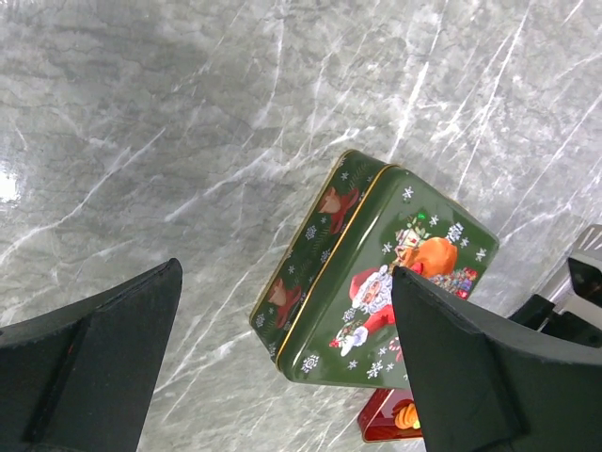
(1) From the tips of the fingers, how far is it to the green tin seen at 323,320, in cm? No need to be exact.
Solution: Roughly 12 centimeters.
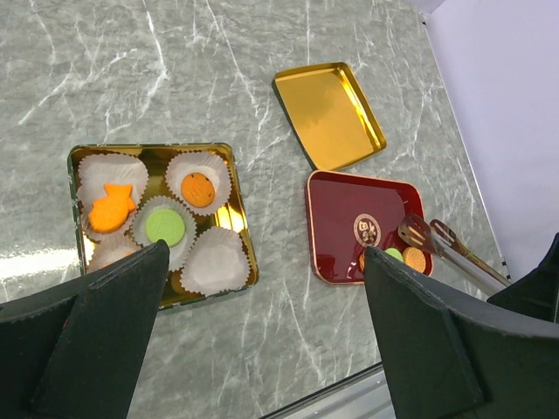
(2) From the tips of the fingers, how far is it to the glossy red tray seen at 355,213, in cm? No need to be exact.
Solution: Roughly 41 centimeters.
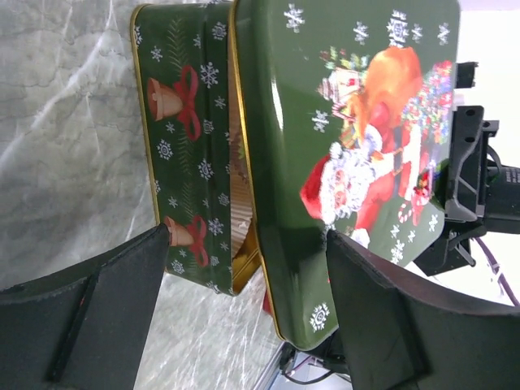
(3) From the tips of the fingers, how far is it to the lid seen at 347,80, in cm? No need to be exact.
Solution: Roughly 8 centimeters.
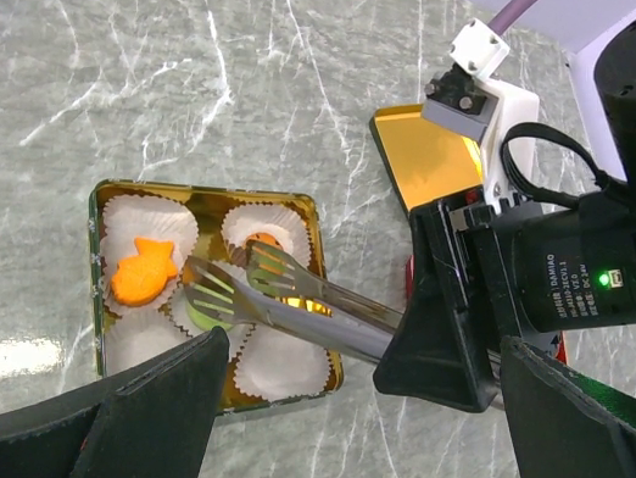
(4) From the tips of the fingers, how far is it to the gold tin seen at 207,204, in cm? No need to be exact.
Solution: Roughly 29 centimeters.
